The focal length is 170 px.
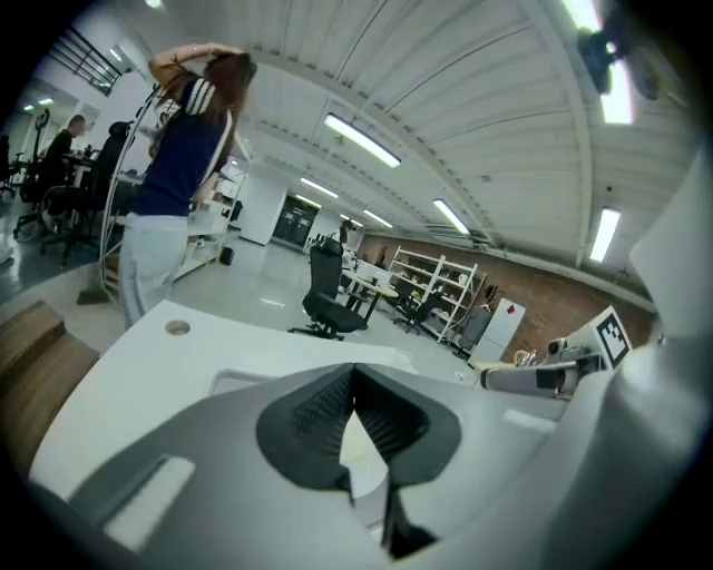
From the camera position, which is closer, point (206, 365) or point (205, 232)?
point (206, 365)

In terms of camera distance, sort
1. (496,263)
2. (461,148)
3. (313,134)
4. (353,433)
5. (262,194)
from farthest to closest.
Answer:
1. (262,194)
2. (496,263)
3. (313,134)
4. (461,148)
5. (353,433)

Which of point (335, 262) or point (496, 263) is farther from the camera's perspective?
point (496, 263)

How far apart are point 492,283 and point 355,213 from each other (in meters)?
3.562

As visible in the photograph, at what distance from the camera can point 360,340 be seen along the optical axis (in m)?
2.076

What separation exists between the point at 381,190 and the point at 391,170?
725 millimetres

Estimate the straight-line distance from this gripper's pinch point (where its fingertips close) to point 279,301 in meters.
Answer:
2.214

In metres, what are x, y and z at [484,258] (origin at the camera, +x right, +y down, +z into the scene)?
(2.836, -0.524, 3.156)

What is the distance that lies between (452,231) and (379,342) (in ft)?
9.667

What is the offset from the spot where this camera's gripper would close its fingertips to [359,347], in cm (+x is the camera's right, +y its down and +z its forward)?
(0.5, 15.5, 40.3)

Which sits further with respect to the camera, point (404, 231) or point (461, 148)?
point (404, 231)

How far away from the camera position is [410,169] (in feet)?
7.599

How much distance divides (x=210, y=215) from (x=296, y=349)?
242.3 centimetres

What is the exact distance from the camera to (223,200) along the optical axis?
68.29 inches

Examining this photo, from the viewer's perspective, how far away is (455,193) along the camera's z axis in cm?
209.0

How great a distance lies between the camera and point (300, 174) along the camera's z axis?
12.398 feet

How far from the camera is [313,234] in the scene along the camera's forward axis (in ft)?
13.691

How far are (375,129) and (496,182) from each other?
66.67 inches

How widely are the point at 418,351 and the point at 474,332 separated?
4.113ft

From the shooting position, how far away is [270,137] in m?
2.561

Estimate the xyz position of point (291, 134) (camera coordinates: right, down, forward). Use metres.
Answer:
(-1.186, -2.766, 2.403)

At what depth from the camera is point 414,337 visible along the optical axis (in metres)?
2.876

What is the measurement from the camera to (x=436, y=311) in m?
3.394

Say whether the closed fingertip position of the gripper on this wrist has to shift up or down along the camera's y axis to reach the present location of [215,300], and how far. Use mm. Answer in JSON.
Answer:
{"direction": "down", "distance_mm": 127}

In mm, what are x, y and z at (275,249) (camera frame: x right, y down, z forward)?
(-2128, -876, 4212)

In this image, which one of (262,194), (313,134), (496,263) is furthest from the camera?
(262,194)

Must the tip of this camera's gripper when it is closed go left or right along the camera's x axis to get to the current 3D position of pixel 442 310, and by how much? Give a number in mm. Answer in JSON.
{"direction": "right", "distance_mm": 1896}
